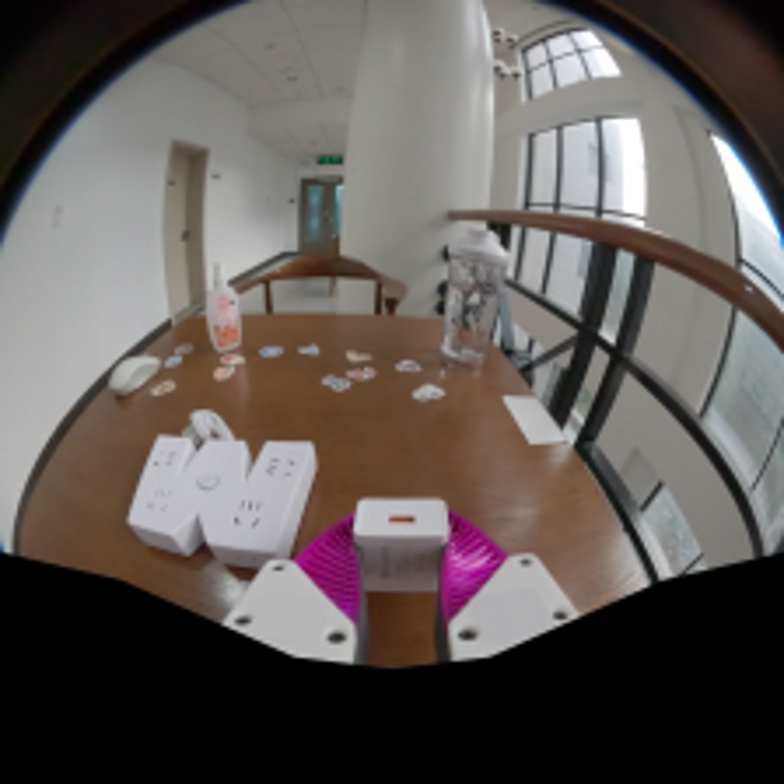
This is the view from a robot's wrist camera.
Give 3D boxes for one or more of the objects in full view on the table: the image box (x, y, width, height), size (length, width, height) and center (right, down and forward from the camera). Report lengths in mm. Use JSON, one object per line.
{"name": "white power strip", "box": [130, 438, 185, 129], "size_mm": [158, 104, 34], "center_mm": [-138, 86, 201]}

